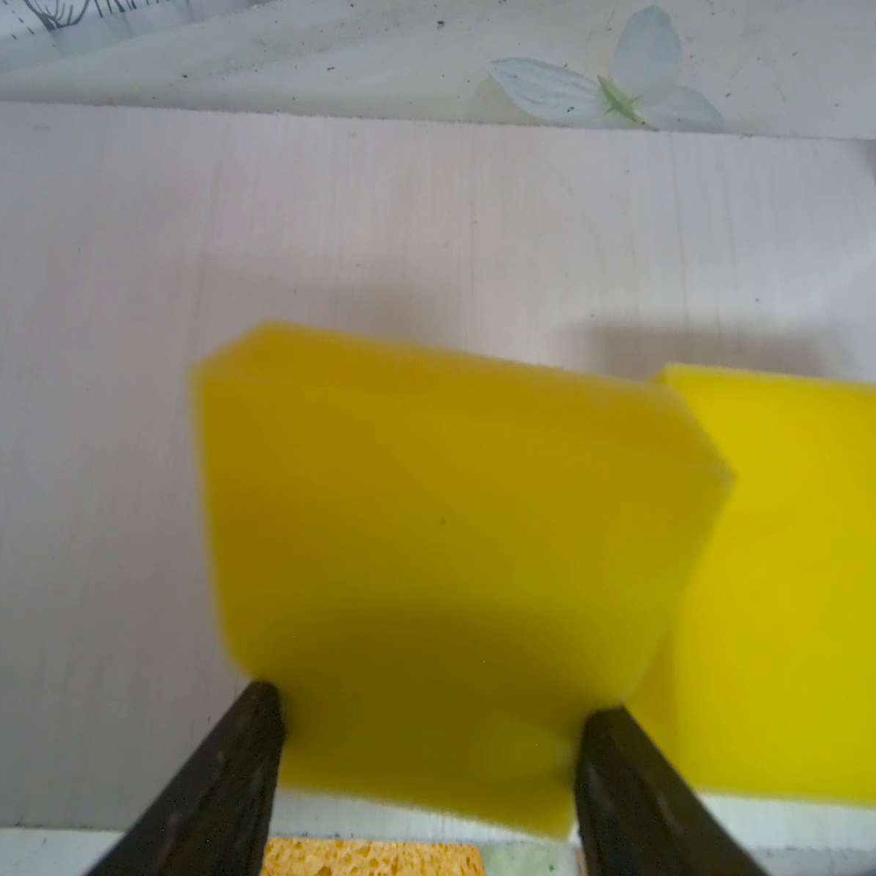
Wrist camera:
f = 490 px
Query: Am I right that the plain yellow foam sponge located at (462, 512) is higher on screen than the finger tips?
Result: yes
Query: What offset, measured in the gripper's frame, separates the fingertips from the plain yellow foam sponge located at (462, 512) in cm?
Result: 0.5 centimetres to the right; 4.7 centimetres up; 0.6 centimetres back
